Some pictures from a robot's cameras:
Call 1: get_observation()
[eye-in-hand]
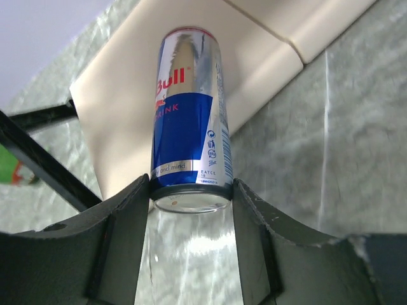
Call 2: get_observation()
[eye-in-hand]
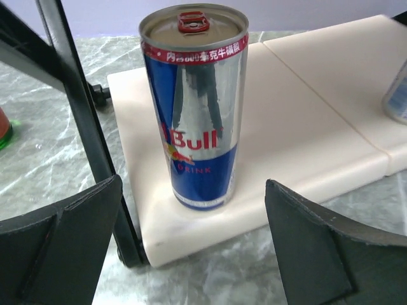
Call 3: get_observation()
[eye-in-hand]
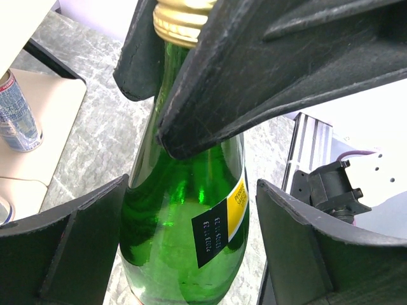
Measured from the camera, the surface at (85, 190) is 411 millimetres away.
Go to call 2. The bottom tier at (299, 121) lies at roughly 264 millimetres from the camera.
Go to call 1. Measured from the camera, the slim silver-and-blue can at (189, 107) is 156 millimetres away.
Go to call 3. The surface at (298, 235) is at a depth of 84 millimetres.
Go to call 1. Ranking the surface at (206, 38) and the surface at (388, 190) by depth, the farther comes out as the surface at (206, 38).
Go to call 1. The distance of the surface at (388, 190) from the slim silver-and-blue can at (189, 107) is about 133 millimetres.
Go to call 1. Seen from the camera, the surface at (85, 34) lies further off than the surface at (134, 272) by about 373 millimetres.
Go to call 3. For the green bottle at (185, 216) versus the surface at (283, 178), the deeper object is the surface at (283, 178).
